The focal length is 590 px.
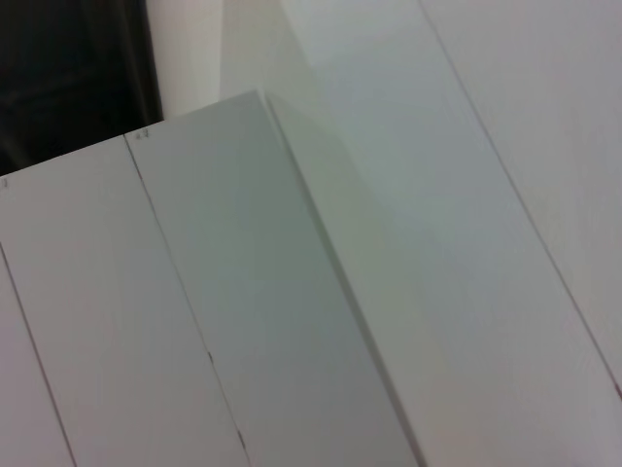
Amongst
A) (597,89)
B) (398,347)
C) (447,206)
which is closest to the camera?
(597,89)

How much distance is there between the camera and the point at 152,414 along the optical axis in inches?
51.82

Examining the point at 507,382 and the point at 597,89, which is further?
the point at 507,382

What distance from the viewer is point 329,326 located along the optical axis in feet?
4.341

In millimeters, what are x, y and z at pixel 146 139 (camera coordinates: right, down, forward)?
(-409, -229, 1412)

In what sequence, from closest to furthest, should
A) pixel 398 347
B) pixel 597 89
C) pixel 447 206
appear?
1. pixel 597 89
2. pixel 447 206
3. pixel 398 347

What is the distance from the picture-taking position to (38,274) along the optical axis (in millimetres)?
1364

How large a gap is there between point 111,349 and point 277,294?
1.290 ft

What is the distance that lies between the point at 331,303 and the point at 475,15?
832mm

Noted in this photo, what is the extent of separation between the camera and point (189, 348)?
1337 millimetres

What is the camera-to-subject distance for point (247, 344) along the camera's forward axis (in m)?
1.337

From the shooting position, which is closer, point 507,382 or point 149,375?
point 507,382

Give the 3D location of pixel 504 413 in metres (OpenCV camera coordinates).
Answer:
(0.254, 0.241, 0.805)

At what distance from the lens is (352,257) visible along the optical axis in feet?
3.577

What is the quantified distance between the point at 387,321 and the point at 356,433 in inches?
14.87

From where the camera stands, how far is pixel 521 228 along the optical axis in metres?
0.642

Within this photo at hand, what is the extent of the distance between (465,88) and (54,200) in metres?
1.078

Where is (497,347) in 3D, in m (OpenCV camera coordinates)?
(0.232, 0.145, 0.763)

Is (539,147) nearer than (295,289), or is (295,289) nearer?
(539,147)

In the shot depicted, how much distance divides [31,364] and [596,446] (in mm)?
1148

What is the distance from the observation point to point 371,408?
1293mm

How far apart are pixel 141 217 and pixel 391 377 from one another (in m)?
0.687

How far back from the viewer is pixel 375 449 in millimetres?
1289
